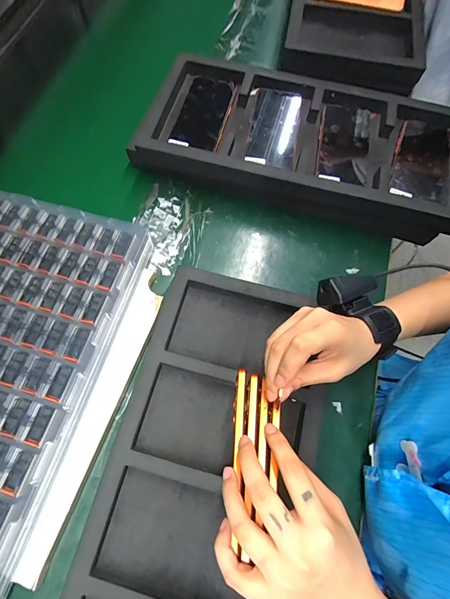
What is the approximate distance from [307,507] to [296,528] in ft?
0.055

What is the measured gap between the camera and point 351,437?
1.228 ft

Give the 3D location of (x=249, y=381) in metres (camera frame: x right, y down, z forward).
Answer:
(0.025, 0.086, 0.312)

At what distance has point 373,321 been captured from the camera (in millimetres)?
322

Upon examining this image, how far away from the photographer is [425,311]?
0.369 metres

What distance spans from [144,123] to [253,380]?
40.9cm

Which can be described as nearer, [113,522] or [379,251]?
[113,522]

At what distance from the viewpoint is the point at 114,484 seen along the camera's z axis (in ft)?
1.003

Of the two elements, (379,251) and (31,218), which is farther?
(379,251)

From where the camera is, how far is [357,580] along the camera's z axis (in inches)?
8.47

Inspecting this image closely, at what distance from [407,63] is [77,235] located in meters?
0.585

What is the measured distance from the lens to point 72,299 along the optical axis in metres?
0.369

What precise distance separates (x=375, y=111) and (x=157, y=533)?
2.211ft

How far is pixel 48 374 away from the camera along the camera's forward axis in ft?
1.081

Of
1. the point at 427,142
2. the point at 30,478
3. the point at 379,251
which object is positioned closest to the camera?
the point at 30,478

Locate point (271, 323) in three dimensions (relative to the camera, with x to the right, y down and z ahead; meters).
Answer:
(0.060, 0.035, 0.411)

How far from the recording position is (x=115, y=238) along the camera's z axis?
40.7 centimetres

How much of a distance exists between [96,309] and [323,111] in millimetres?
469

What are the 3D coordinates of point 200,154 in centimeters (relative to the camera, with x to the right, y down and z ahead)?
(-3.7, -20.6, 45.3)

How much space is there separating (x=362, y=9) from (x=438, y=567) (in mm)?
810

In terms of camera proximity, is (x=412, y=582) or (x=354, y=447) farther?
(x=354, y=447)

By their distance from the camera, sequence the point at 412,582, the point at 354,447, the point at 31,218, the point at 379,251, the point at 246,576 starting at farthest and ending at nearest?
the point at 379,251 > the point at 31,218 > the point at 354,447 > the point at 412,582 > the point at 246,576

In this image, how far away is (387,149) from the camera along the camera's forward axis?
0.509 meters
